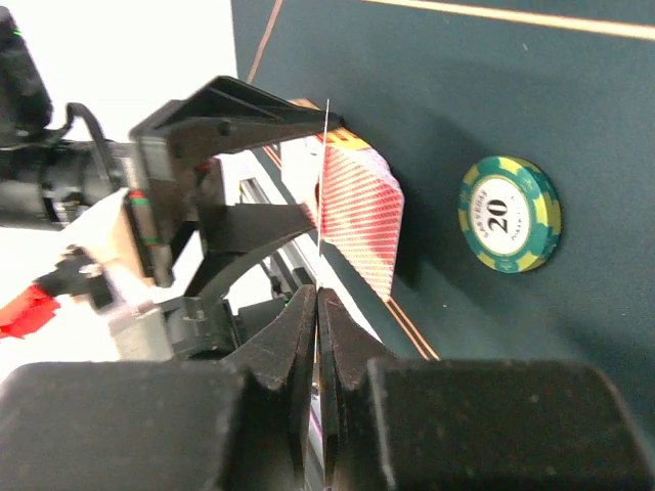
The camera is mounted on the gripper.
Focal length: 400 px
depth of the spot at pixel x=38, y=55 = 475 mm.
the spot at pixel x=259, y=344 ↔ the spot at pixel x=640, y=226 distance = 99 mm.
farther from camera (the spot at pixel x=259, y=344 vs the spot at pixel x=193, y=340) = The spot at pixel x=193, y=340.
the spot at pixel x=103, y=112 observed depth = 531 mm.
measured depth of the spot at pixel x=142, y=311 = 161 mm.
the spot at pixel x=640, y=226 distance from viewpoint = 101 mm.
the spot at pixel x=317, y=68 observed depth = 273 mm.
